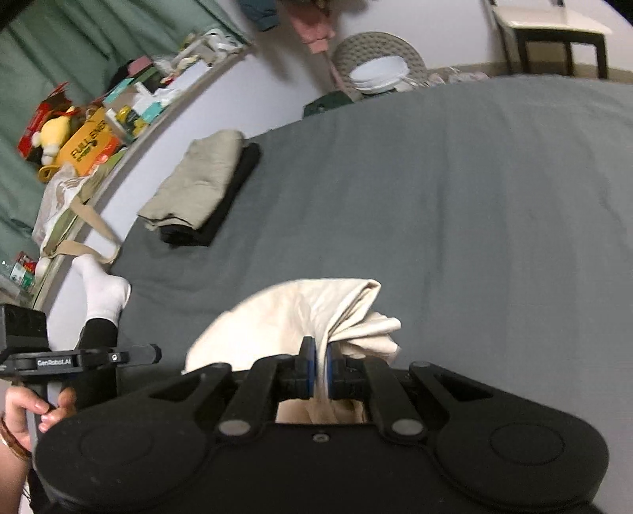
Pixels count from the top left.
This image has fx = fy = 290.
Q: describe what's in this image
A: A black two-jaw gripper holds a bunched cream cloth over a grey-covered surface like a bed, with folded clothes, a cluttered ledge and a person's hand holding another device at the left.
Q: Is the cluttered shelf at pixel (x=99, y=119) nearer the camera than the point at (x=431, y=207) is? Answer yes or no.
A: No
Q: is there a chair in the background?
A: Yes, at the top right.
